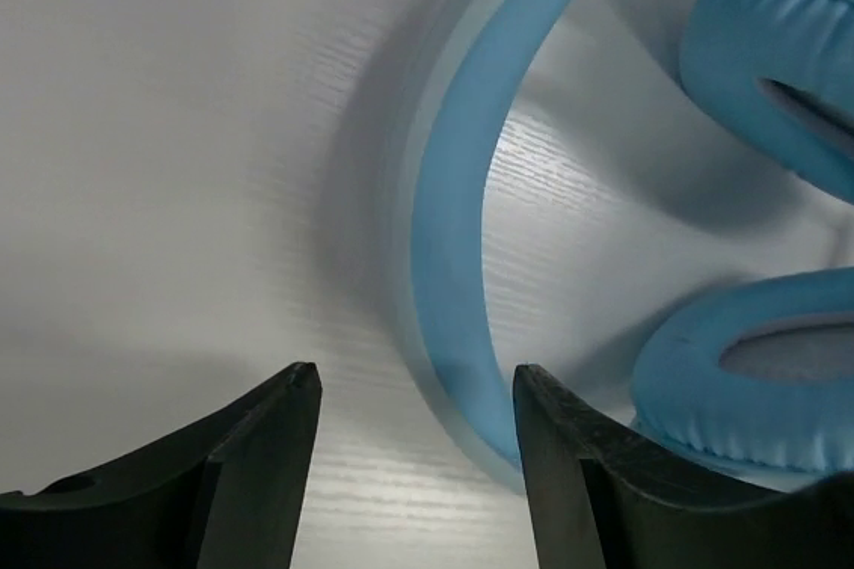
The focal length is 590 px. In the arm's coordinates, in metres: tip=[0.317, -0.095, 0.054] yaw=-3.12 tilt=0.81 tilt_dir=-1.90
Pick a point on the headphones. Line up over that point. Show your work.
Headphones: at (798, 46)
Going straight down, the gripper lands at: (369, 340)
Error right in the image ≈ 0.100 m
Error up in the image ≈ 0.084 m
Image right, in the arm's axes = (cos(yaw), sin(yaw)) = (cos(-3.12), sin(-3.12)) = (-1.000, -0.022)
Image up, in the arm's axes = (-sin(yaw), cos(yaw)) = (0.022, -1.000)
Move = error right × image right + error up × image up = 0.100 × (-1.000, -0.022) + 0.084 × (0.022, -1.000) = (-0.098, -0.086) m
Goal = tip + move = (0.317, -0.095) + (-0.098, -0.086) = (0.219, -0.181) m
Length of the move = √((-0.098)² + (-0.086)²) = 0.130 m
Lined up before moving (within 0.02 m)? 0.130 ≥ 0.02, so no
